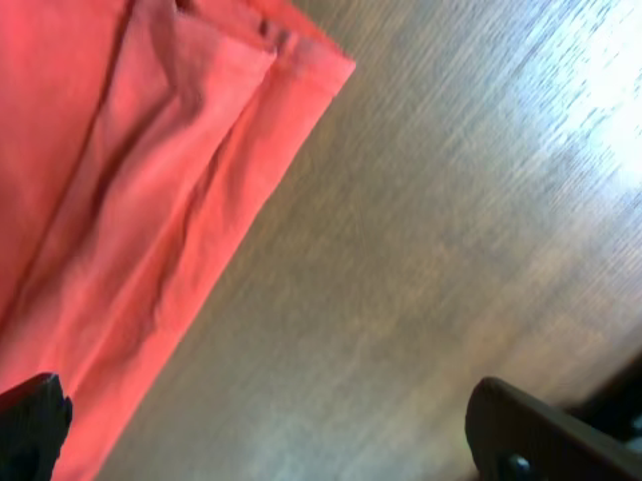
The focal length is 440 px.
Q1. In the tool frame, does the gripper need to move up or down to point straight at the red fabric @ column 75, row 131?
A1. up

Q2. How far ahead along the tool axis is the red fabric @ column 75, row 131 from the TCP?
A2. 0.130 meters

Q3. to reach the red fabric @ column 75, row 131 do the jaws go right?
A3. no

